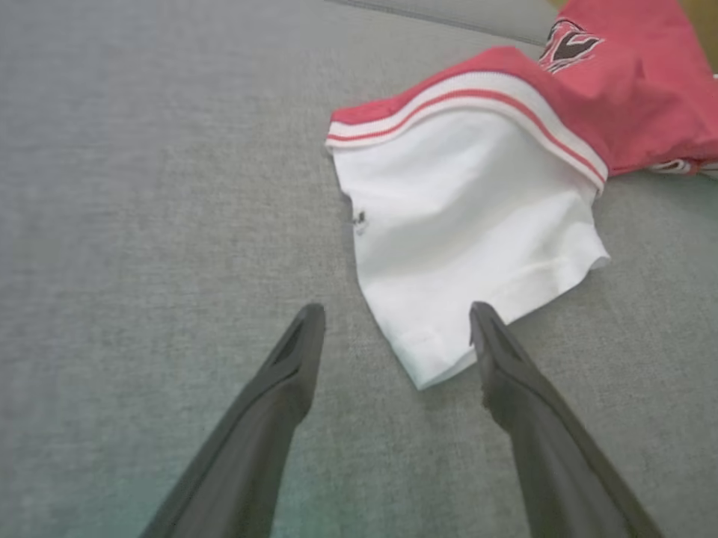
Could you check which is nearer to the camera, the point at 460,135 or the point at 349,33? Reply in plain English.
Answer:
I'd say the point at 460,135.
The point at 349,33 to the point at 439,484, how far? Reply in plain English.
Answer:
My estimate is 28.1 centimeters.
If I drew a straight line from the point at 460,135 to the point at 351,181, how long would it be? Reply in plain English.
Answer:
About 4.7 centimeters apart.
